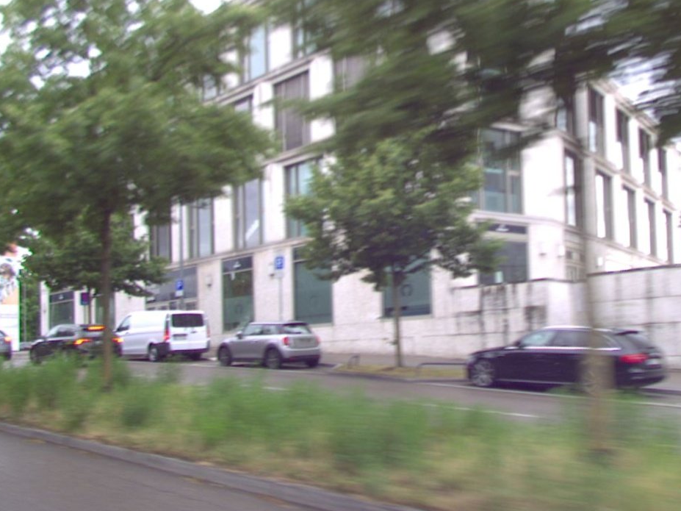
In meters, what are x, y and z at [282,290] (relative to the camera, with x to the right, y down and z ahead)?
(-2.57, 1.57, 33.92)

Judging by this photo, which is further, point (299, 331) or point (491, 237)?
point (299, 331)

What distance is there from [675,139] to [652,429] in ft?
7.71

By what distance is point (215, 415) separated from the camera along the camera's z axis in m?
9.06

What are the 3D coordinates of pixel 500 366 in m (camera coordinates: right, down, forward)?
(3.60, 2.40, 15.99)

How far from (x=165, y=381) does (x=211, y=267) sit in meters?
28.0

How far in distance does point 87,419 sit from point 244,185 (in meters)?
3.91

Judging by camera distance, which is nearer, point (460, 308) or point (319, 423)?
point (319, 423)

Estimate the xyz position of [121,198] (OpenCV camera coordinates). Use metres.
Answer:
(-3.48, -0.88, 12.36)

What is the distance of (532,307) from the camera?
2390 centimetres

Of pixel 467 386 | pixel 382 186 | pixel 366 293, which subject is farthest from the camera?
pixel 366 293

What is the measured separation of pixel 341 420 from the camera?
23.9 ft

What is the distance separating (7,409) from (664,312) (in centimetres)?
1709

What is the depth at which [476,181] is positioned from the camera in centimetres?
1849

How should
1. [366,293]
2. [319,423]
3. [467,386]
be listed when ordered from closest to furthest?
[319,423] < [467,386] < [366,293]

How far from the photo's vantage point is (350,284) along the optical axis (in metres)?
30.6

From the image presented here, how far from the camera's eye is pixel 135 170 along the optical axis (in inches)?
466

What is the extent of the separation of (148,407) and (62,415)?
86.0 inches

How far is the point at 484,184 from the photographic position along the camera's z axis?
735 inches

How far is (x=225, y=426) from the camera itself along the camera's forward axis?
8.16m

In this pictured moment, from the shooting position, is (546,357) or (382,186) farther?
(382,186)

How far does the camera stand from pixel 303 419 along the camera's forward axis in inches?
323

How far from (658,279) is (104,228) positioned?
15.8 meters
